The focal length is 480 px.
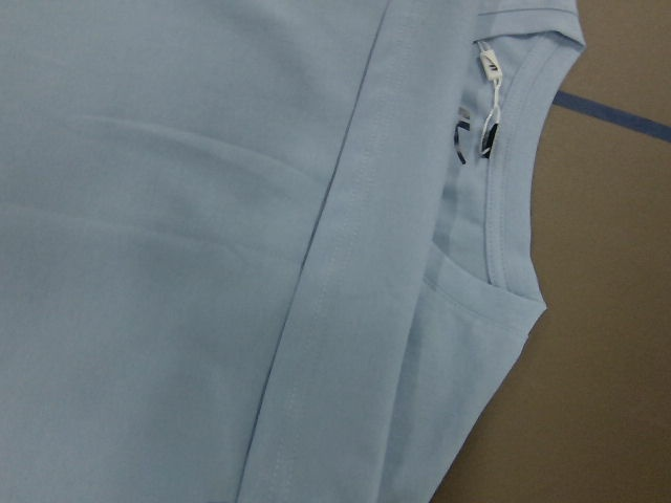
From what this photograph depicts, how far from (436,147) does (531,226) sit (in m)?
0.064

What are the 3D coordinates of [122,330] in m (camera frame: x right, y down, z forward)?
(-0.098, 0.037, 0.222)

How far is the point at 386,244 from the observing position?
0.240 m

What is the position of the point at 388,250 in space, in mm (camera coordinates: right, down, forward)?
(25, 1, 239)

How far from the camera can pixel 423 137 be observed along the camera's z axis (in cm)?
25.8

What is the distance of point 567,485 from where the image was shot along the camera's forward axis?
0.221 m

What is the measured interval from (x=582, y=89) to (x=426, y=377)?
0.187 meters

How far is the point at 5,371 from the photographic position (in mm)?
214

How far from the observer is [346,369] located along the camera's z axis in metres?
0.223

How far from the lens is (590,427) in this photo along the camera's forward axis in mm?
228

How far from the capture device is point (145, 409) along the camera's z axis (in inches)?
8.43

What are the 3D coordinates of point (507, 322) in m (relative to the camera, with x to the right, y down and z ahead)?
(0.083, 0.035, 0.236)

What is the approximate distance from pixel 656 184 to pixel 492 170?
0.093 m

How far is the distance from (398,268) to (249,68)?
136 millimetres

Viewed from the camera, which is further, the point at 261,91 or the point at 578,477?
the point at 261,91

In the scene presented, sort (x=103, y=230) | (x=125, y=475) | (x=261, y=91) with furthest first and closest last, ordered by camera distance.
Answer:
(x=261, y=91) → (x=103, y=230) → (x=125, y=475)

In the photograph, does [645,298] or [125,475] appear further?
[645,298]

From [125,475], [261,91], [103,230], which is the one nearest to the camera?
[125,475]

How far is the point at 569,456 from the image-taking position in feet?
0.736

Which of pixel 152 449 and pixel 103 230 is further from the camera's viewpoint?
pixel 103 230

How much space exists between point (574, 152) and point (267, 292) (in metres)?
0.182

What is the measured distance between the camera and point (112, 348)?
0.220m

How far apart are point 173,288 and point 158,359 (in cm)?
3.3
